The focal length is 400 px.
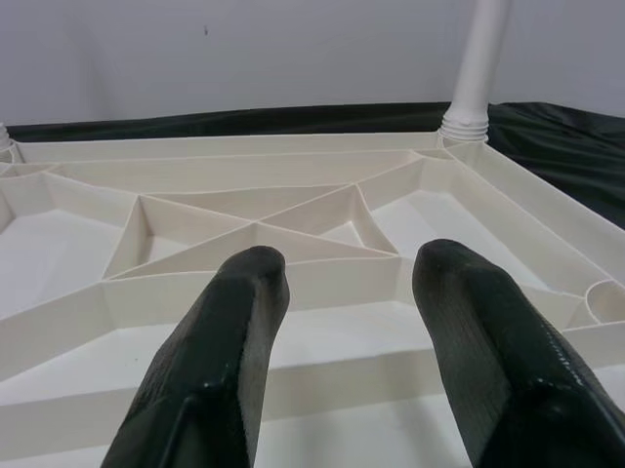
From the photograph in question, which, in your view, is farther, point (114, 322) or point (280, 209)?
point (280, 209)

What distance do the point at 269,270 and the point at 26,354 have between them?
0.511 ft

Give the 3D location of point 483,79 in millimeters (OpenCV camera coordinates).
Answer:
(157, -144, 367)

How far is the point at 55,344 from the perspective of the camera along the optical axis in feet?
0.598

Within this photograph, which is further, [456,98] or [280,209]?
[456,98]

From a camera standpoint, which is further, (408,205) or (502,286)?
(408,205)

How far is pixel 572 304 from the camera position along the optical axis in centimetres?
20.0

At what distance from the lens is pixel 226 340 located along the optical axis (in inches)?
2.43

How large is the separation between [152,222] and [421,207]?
0.212 metres

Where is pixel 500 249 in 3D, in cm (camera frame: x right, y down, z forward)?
(13.3, 1.1, 28.4)

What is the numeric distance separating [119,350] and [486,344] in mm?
177

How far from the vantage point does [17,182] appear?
0.279 meters

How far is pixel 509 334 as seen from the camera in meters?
0.062

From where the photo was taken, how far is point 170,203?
252mm

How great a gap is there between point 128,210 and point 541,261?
271 mm

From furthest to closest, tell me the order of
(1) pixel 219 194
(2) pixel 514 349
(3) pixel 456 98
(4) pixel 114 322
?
(3) pixel 456 98, (1) pixel 219 194, (4) pixel 114 322, (2) pixel 514 349

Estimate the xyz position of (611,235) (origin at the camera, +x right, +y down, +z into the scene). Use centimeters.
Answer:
(17.6, 0.1, 23.3)

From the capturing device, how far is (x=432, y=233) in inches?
11.91

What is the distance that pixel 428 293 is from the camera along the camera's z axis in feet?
0.309

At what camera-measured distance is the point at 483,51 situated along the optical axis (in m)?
0.358

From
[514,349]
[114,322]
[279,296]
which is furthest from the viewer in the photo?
[114,322]

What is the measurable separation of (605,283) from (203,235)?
22.9 centimetres

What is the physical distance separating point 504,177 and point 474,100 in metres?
0.083
